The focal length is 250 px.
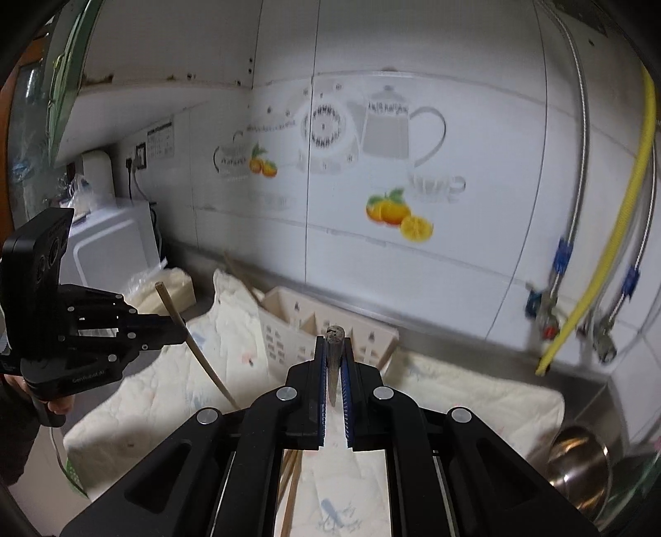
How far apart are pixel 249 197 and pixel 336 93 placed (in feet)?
0.810

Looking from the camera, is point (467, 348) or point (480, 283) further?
point (467, 348)

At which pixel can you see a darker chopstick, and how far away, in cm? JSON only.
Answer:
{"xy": [334, 359], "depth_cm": 11.6}

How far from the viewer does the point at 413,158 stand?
0.957 feet

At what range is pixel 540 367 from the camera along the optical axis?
286 millimetres

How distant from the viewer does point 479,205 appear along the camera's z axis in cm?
27.6

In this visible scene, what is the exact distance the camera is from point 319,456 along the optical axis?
0.287 metres

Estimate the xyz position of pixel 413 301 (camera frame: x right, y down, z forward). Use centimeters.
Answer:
(13.0, 3.3, 38.3)

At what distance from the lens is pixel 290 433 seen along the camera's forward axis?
6.4 centimetres

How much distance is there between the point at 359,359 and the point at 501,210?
11.40 inches

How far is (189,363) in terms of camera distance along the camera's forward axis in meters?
0.403

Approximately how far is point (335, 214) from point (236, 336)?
302mm

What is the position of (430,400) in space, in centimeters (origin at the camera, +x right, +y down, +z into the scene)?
(16.7, 19.8, 36.7)

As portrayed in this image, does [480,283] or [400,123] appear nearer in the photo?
[400,123]

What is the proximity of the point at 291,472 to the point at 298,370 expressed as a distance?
0.272m

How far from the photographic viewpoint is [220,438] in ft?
0.194

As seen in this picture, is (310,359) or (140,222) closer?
(310,359)

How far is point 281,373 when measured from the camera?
389mm
